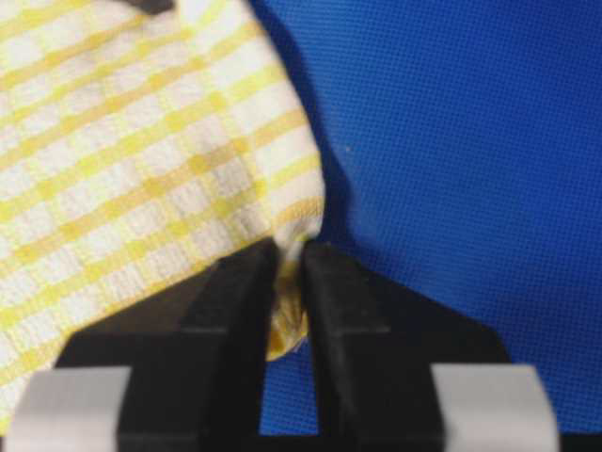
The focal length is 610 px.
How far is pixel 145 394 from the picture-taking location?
0.078 meters

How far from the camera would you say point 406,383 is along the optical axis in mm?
78

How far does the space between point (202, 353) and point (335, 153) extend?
3.93 inches

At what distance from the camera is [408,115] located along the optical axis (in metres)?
0.173

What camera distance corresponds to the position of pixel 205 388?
80mm

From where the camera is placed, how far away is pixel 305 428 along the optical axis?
6.39 inches

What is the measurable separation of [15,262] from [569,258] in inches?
5.76

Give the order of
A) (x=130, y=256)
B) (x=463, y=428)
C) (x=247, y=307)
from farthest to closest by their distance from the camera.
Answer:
(x=130, y=256)
(x=247, y=307)
(x=463, y=428)

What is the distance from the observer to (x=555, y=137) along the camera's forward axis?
17.2 cm

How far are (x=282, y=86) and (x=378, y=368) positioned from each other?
0.102 meters

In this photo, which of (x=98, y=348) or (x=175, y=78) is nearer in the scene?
(x=98, y=348)

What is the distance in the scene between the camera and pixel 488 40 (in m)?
0.176

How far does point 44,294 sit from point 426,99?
115 mm

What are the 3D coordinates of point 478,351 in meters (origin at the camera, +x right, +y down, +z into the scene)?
(0.024, 0.016, 0.082)

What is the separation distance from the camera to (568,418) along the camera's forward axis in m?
0.161

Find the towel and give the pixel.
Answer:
(122, 152)

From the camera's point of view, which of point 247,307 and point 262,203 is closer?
point 247,307

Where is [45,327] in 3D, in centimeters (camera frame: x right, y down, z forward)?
(-6.2, 2.3, 15.0)
